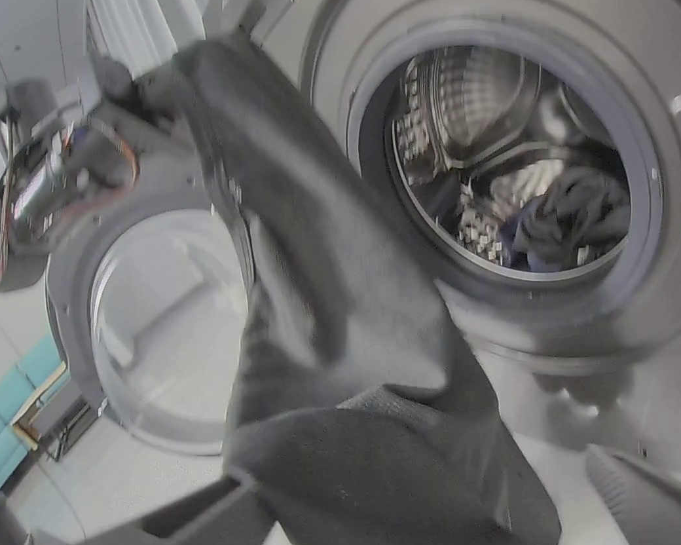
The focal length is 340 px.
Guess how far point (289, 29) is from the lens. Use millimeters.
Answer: It's 320 mm away.
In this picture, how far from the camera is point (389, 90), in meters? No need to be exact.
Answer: It's roughly 0.31 m from the lens.
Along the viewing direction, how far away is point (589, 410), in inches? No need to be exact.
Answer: About 13 in.
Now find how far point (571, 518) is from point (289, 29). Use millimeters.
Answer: They're about 731 mm apart.
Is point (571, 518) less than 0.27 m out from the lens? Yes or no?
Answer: No.
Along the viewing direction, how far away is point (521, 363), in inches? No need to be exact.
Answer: I'd estimate 15 in.
